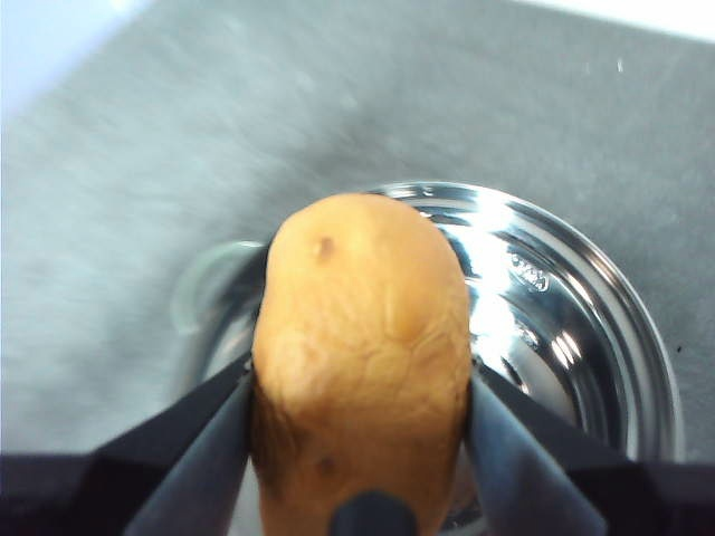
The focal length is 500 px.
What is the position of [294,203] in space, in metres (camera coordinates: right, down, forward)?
(-0.070, -0.060, 0.485)

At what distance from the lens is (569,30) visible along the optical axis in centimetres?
50.5

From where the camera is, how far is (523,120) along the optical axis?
46.6 cm

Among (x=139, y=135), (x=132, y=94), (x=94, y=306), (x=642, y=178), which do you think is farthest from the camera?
(x=132, y=94)

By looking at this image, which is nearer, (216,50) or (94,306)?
(94,306)

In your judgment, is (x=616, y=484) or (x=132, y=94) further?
(x=132, y=94)

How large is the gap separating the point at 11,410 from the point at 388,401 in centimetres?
48.4

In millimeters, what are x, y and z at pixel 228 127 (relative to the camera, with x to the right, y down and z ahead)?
(-152, -153, 557)

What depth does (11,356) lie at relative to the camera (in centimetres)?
47.4

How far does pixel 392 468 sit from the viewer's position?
97 millimetres

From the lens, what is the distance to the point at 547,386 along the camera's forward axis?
277 millimetres

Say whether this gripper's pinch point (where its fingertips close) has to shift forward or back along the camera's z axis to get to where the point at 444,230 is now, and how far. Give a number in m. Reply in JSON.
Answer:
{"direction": "forward", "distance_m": 0.145}

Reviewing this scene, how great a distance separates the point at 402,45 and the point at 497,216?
365mm

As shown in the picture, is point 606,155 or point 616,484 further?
point 606,155

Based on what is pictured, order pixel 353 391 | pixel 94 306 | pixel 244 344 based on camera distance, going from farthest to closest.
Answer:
pixel 94 306 > pixel 244 344 > pixel 353 391

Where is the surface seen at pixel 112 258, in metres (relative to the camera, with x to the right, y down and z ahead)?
(-0.253, -0.008, 0.503)

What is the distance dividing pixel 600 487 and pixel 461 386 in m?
0.04

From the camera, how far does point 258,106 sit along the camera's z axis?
22.15 inches

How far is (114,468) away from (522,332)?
0.25m

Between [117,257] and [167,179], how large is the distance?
9.8cm

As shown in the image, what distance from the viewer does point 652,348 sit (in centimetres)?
21.8

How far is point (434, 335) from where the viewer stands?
10.1cm

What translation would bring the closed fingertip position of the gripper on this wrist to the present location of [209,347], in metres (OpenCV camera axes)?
(-0.085, 0.019, 0.140)

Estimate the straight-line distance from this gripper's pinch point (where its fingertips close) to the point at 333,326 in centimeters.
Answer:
4.0

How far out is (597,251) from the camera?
24.1 centimetres

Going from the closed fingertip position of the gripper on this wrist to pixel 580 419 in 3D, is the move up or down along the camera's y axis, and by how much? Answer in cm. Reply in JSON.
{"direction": "down", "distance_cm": 5.1}

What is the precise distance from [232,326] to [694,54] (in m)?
0.47
